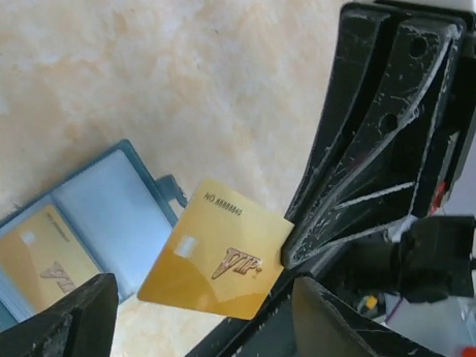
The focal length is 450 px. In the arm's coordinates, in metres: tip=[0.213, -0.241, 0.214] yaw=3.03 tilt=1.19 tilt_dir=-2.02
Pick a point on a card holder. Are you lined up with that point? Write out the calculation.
Card holder: pixel (110, 202)
Going straight down, the gripper lands at: (150, 292)
Gap right in the image ≈ 0.059 m (measured in the arm's xy plane; from this camera angle, the point appears left of the landing spot)
Gap up in the image ≈ 0.076 m
Image right, in the arm's axes = (cos(yaw), sin(yaw)) = (cos(3.03), sin(3.03)) = (-0.994, 0.111)
Image up, in the arm's axes = (-sin(yaw), cos(yaw)) = (-0.111, -0.994)
Move = gap right × image right + gap up × image up = 0.059 × (-0.994, 0.111) + 0.076 × (-0.111, -0.994) = (-0.067, -0.069) m
Target = tip + move = (0.213, -0.241) + (-0.067, -0.069) = (0.146, -0.310) m
Length of the move = √((-0.067)² + (-0.069)²) = 0.096 m
Lined up (within 0.02 m)? 0.096 ≥ 0.02, so no
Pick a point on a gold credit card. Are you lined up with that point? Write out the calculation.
Gold credit card: pixel (214, 274)
Going straight down, the gripper lands at: (150, 292)
Gap right in the image ≈ 0.030 m
Gap up in the image ≈ 0.008 m
Image right, in the arm's axes = (cos(yaw), sin(yaw)) = (cos(3.03), sin(3.03)) = (-0.994, 0.111)
Image up, in the arm's axes = (-sin(yaw), cos(yaw)) = (-0.111, -0.994)
Move = gap right × image right + gap up × image up = 0.030 × (-0.994, 0.111) + 0.008 × (-0.111, -0.994) = (-0.031, -0.005) m
Target = tip + move = (0.213, -0.241) + (-0.031, -0.005) = (0.182, -0.246) m
Length of the move = √((-0.031)² + (-0.005)²) = 0.031 m
Lined up (within 0.02 m)? 0.031 ≥ 0.02, so no
